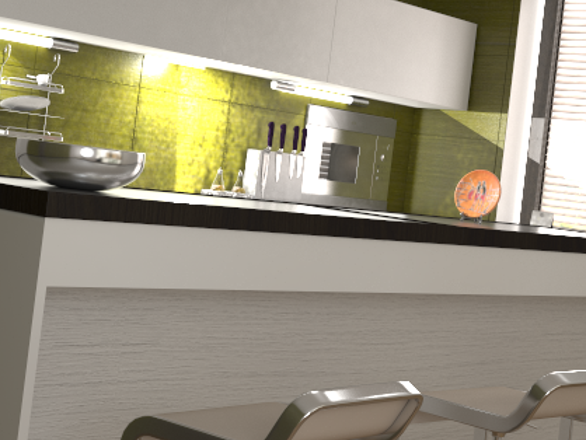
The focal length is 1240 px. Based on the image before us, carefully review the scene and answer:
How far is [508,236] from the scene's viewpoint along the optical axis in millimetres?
3791

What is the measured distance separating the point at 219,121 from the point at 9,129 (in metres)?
1.08

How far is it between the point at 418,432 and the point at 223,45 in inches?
69.8

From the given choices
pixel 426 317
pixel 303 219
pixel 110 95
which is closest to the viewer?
pixel 303 219

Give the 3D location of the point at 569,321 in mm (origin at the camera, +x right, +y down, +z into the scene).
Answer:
(990, 361, 4527)

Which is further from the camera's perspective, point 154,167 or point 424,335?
point 154,167

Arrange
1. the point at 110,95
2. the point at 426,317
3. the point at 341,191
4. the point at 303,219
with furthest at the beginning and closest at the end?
the point at 341,191
the point at 110,95
the point at 426,317
the point at 303,219

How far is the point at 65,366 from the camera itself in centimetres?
287

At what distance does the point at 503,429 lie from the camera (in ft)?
9.39

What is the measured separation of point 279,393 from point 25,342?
104 cm

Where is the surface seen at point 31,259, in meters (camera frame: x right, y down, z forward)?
(-0.54, 0.08, 2.55)

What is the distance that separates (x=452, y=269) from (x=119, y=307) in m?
1.08

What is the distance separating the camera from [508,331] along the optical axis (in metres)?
4.24

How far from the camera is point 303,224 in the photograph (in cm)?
310

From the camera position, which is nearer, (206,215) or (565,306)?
(206,215)

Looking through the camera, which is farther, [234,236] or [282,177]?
[282,177]

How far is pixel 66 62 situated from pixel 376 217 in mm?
1691

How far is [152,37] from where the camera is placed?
460 cm

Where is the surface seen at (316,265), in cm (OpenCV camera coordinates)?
(6, 11, 317)

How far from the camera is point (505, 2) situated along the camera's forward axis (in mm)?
6028

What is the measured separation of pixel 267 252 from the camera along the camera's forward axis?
303 centimetres

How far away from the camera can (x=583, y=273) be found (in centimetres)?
416

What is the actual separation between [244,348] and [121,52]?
199cm
